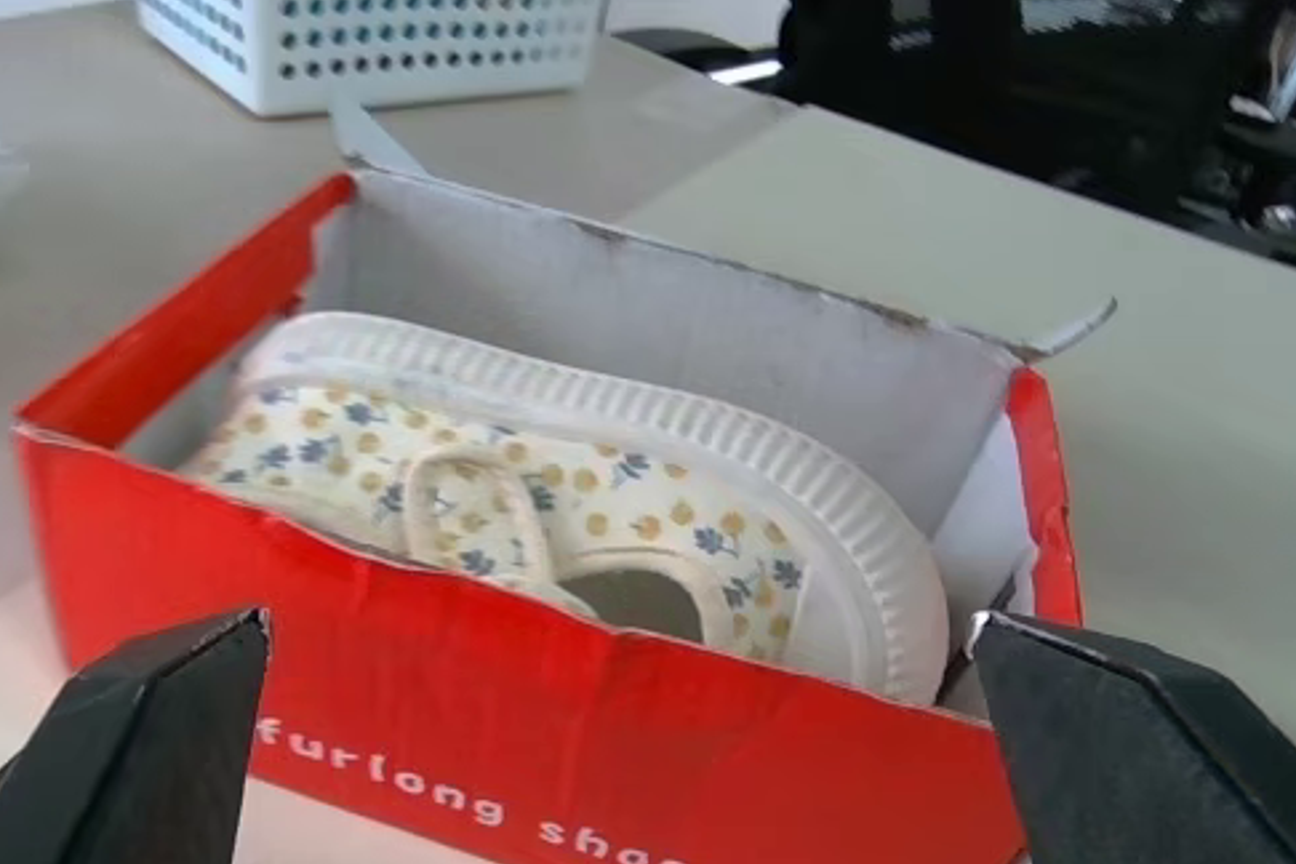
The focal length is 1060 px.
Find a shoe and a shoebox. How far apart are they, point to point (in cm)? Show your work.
Shoe: at (633, 505), depth ≈ 21.4 cm
Shoebox: at (822, 825), depth ≈ 18.7 cm
Difference in the image plane ≈ 6.7 cm
Depth difference = 21.4 - 18.7 = 2.7 cm
Straight-line distance = sqrt(difference in the image plane^2 + depth difference^2) = sqrt(6.7^2 + 2.7^2) = 7.2 cm
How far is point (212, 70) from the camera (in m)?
0.534
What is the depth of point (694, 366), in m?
0.291
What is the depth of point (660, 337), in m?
0.290
